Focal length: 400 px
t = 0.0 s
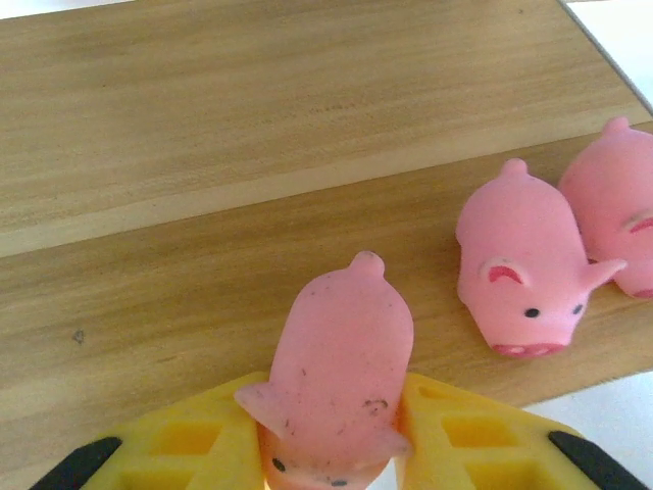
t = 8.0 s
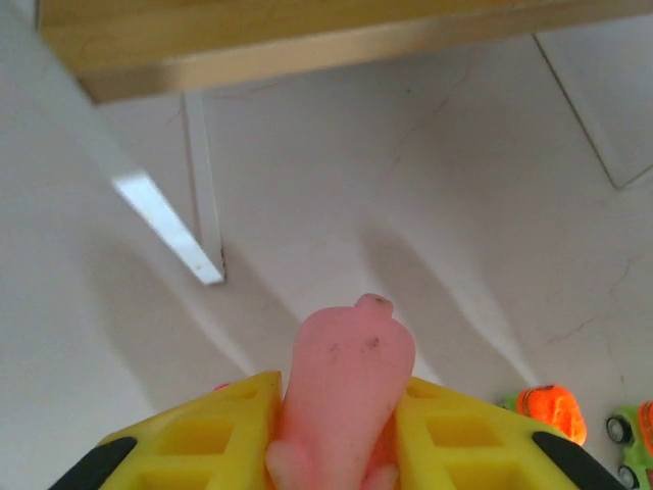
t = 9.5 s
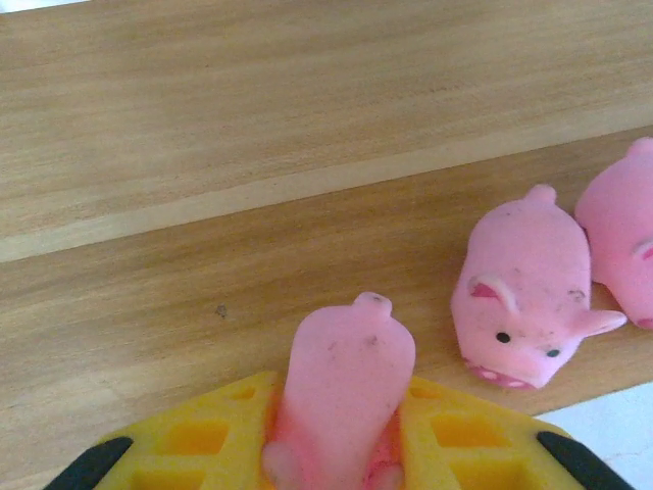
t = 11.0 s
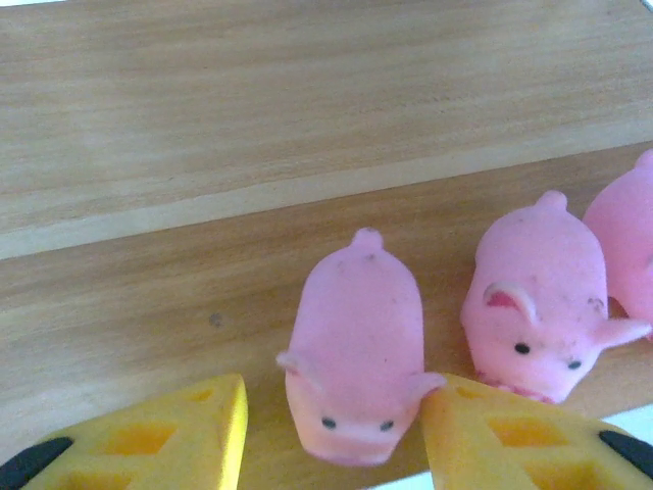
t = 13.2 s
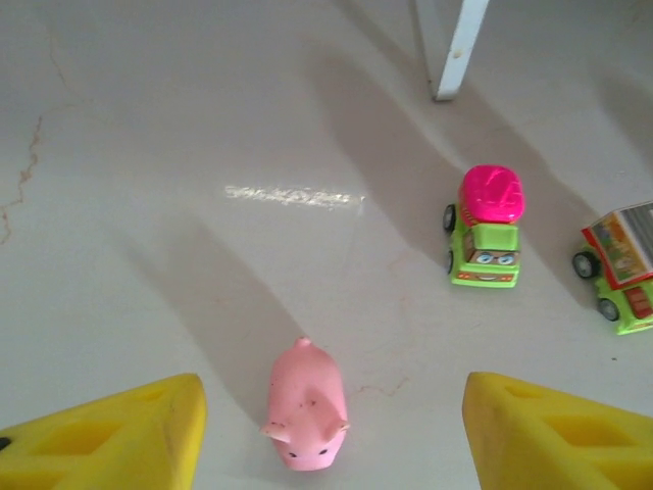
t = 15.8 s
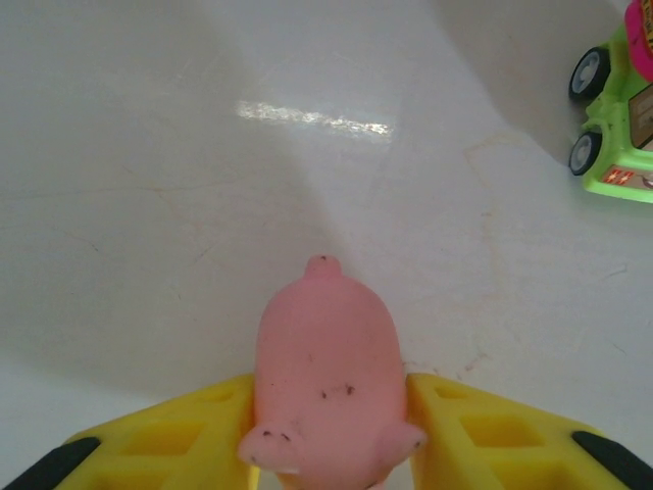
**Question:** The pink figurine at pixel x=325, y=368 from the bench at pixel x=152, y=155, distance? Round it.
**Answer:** 3 in

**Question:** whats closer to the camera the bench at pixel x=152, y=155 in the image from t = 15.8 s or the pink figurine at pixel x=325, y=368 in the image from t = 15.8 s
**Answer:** The pink figurine

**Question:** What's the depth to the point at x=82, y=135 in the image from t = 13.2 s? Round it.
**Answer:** 9 in

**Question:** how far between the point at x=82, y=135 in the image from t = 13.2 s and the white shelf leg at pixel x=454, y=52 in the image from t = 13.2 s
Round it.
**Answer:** 8 in

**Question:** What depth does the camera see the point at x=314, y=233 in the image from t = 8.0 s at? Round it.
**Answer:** 10 in

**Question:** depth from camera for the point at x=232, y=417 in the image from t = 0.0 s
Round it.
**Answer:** 3 in

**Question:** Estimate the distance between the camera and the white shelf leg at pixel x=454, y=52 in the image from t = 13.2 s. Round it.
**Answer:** 8 in

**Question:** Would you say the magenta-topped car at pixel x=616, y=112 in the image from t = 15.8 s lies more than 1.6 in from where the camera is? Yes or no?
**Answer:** Yes

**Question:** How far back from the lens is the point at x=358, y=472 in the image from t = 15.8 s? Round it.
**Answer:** 3 in

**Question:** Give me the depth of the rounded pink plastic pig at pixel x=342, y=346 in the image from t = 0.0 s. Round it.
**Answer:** 3 in

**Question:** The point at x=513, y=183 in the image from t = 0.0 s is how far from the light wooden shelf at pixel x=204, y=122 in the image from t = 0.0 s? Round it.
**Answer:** 4 in

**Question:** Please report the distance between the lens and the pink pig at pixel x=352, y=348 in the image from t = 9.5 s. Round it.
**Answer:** 3 in

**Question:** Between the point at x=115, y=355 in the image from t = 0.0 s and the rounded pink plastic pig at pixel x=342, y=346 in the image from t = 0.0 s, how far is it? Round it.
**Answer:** 3 in

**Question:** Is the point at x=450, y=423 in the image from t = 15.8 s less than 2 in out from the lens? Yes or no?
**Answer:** No

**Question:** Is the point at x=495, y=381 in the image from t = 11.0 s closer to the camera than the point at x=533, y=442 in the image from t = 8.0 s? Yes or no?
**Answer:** No

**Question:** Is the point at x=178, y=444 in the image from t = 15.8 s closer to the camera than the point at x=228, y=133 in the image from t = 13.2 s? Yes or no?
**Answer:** Yes

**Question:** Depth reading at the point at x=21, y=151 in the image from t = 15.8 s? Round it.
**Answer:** 4 in

